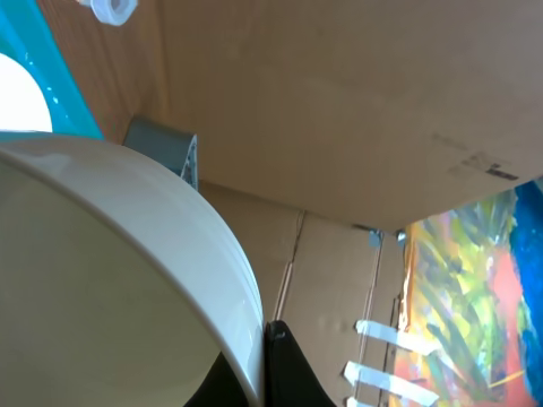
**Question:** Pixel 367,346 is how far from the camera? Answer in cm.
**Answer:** Approximately 109.0cm.

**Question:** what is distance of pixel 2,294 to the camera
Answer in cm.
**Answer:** Maybe 11.8cm.

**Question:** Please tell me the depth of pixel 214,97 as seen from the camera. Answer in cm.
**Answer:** Looks like 73.8cm.

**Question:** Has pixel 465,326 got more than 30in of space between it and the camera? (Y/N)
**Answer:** Y

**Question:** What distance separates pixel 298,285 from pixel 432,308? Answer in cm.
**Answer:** Somewhere around 43.2cm.

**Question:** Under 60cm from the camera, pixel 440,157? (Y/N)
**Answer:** N

